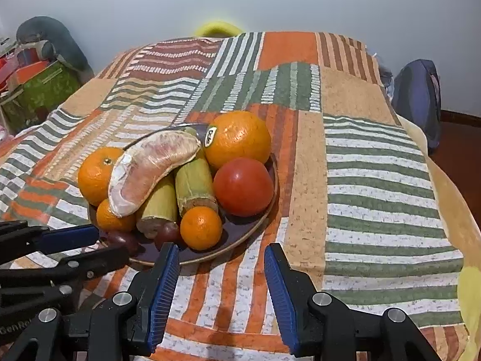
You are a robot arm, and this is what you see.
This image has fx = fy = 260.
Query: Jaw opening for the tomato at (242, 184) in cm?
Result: 4.6
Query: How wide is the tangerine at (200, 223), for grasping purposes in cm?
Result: 3.2
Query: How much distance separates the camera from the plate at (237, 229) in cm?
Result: 20.7
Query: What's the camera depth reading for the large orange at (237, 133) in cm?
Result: 22.6
